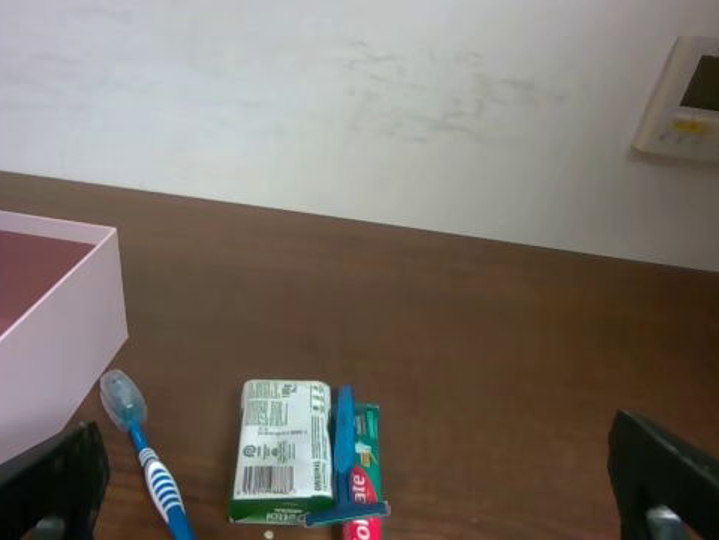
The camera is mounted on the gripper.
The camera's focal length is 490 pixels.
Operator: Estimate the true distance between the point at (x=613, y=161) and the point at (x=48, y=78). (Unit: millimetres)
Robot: The distance is about 674 millimetres.
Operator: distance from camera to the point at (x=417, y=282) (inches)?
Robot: It's roughly 20.1 inches from the lens.
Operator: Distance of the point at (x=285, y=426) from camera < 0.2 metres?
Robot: nope
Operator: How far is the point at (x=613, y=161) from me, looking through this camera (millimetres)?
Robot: Maybe 591 millimetres.
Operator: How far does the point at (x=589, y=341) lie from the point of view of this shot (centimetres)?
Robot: Close to 46.5 centimetres.
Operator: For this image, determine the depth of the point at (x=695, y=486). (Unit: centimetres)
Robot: Approximately 6.9 centimetres.
